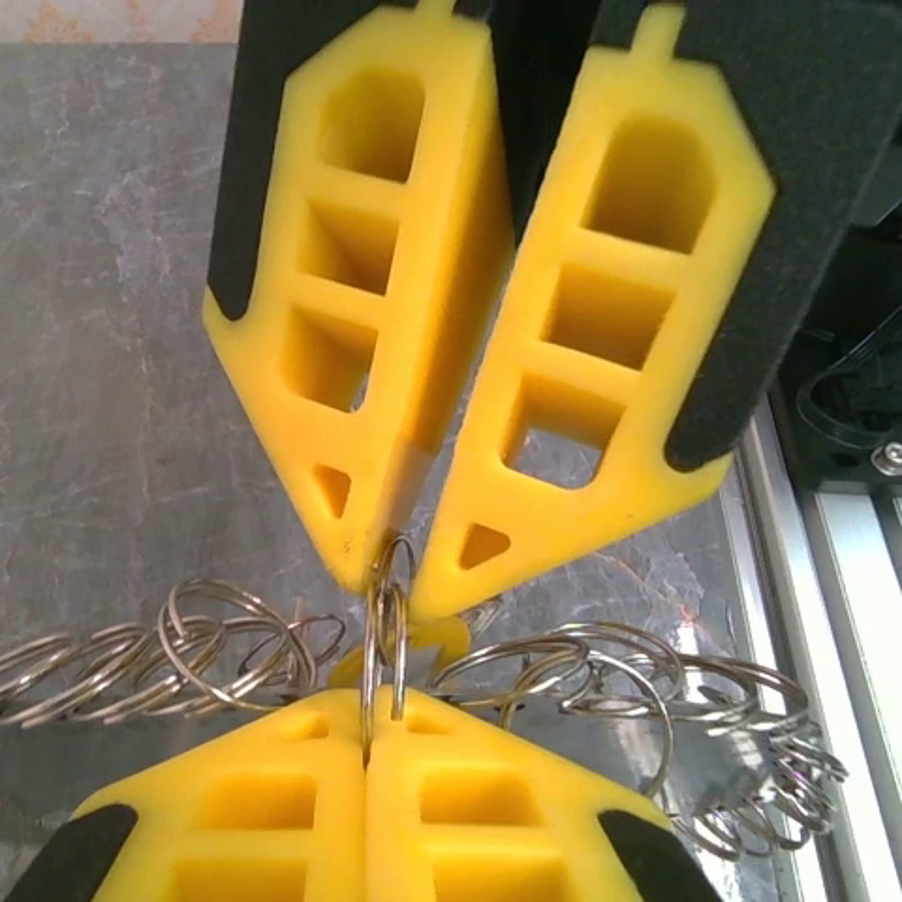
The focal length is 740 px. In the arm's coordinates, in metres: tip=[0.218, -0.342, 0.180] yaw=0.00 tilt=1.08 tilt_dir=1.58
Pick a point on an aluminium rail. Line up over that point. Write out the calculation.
Aluminium rail: at (872, 564)
Where the gripper would land: (384, 879)
Gap right in the image ≈ 0.190 m
Gap up in the image ≈ 0.104 m
Image right, in the arm's axes = (cos(yaw), sin(yaw)) = (cos(0.00), sin(0.00)) = (1.000, 0.000)
Image up, in the arm's axes = (-sin(yaw), cos(yaw)) = (0.000, 1.000)
Move = gap right × image right + gap up × image up = 0.190 × (1.000, 0.000) + 0.104 × (0.000, 1.000) = (0.190, 0.104) m
Target = tip + move = (0.218, -0.342) + (0.190, 0.104) = (0.408, -0.238) m
Length of the move = √(0.190² + 0.104²) = 0.217 m
Already lined up (within 0.02 m)? 0.217 ≥ 0.02, so no
